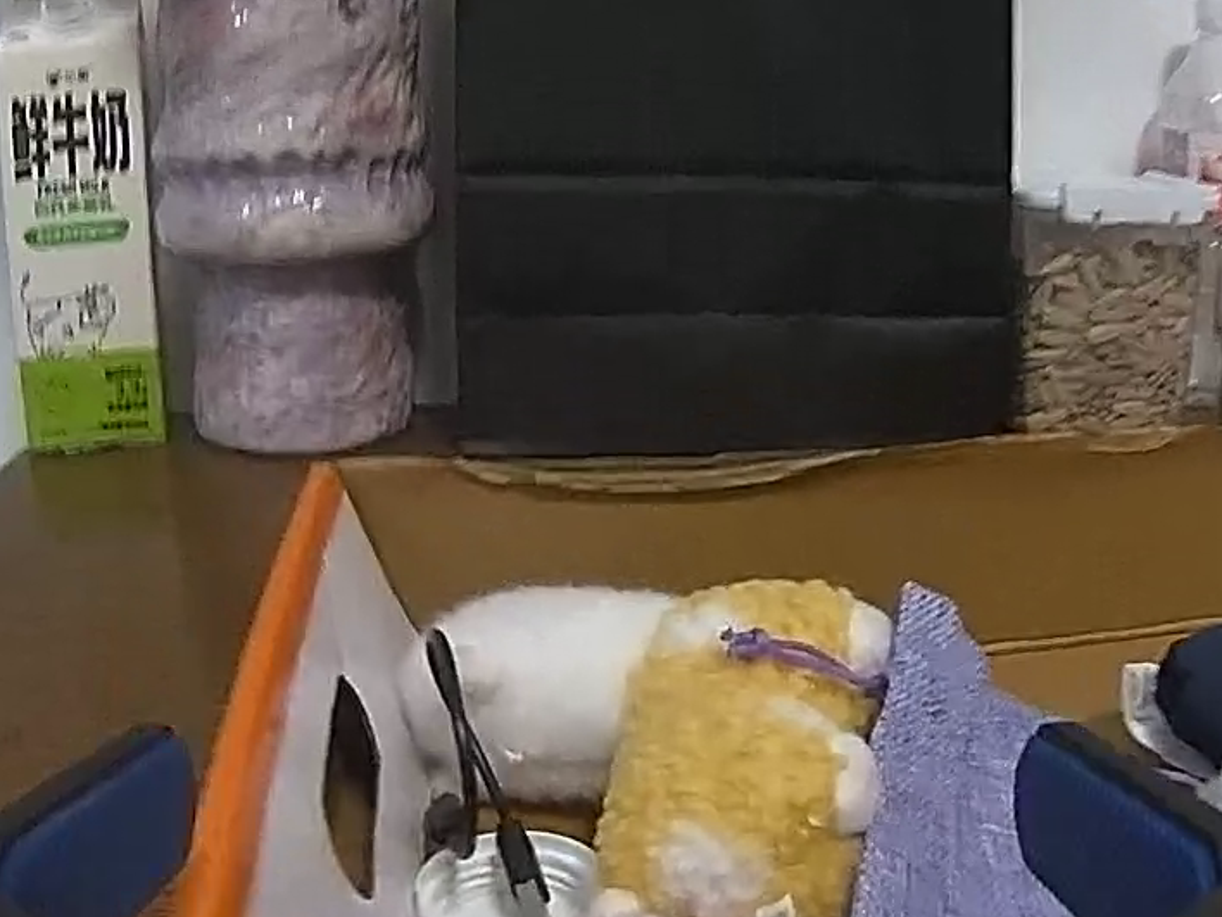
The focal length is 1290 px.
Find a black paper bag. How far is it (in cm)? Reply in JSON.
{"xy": [732, 92], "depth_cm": 55.2}
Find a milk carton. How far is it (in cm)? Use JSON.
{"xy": [80, 230], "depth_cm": 56.9}
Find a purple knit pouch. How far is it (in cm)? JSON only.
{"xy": [939, 817], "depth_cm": 24.6}
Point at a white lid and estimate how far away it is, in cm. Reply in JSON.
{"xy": [491, 895], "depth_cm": 24.9}
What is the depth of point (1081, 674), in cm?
36.7
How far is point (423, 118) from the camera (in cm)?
58.9
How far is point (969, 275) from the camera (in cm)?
56.9
